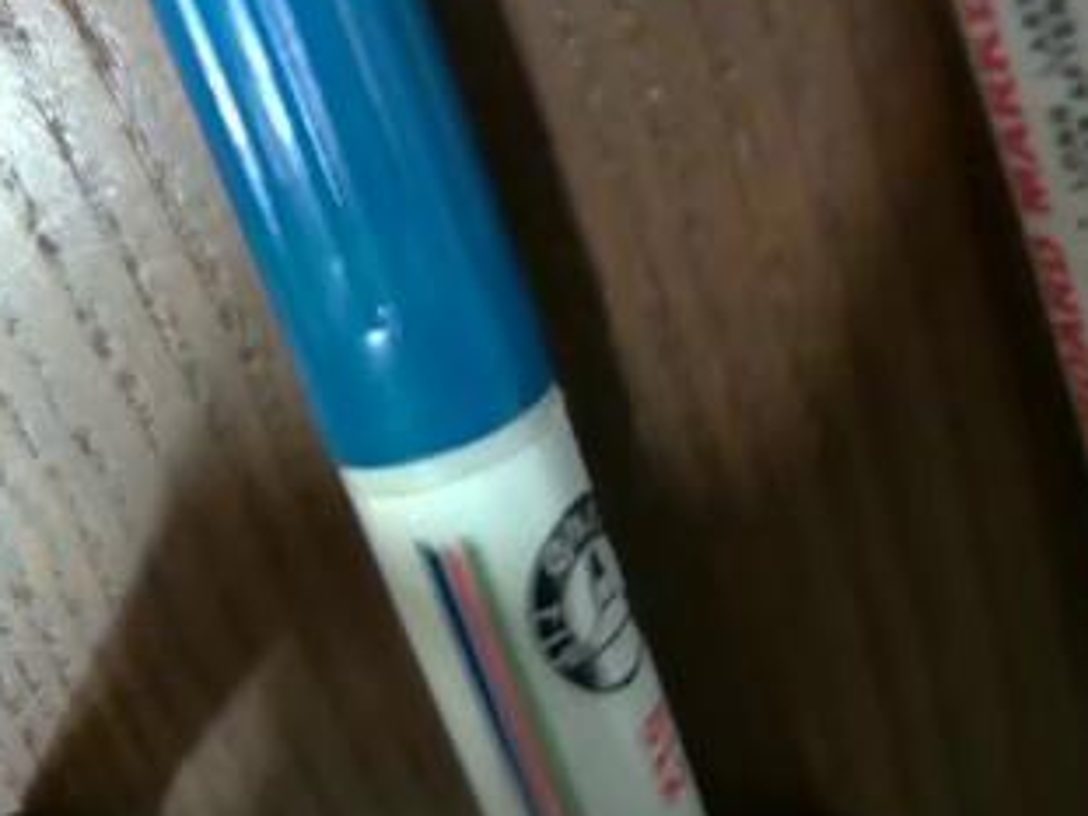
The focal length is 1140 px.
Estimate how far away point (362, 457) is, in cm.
7.0
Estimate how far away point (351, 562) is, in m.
0.086
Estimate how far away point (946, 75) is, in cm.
7.1
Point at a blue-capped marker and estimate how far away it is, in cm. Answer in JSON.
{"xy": [292, 15], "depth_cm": 6.0}
